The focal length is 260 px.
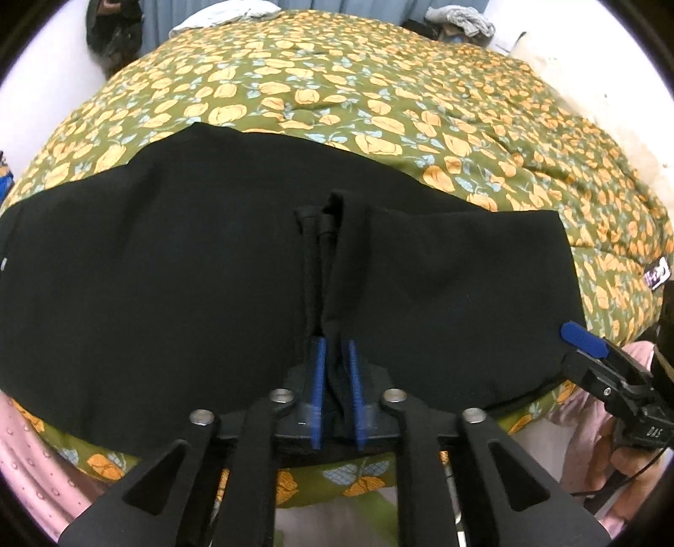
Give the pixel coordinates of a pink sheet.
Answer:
[30, 454]

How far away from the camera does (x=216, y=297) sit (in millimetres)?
128

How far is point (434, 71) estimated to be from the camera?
57.0cm

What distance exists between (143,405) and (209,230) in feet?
0.355

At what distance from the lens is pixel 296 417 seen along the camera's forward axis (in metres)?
0.071

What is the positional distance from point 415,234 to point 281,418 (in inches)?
4.98

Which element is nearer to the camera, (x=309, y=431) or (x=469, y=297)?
(x=309, y=431)

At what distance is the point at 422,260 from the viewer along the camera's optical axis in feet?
0.482

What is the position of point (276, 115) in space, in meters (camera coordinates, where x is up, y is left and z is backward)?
(0.192, 0.067, -0.255)

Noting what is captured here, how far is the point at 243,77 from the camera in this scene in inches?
11.37

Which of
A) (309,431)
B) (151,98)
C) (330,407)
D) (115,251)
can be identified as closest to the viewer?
(309,431)

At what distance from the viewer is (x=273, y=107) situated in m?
0.265

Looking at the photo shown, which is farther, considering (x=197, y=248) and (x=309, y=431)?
(x=197, y=248)

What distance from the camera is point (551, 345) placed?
132 millimetres

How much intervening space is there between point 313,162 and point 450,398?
172 millimetres

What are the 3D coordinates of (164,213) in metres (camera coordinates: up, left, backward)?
(0.044, 0.114, -0.145)

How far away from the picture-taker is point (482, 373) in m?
0.129

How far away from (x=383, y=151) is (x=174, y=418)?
272mm
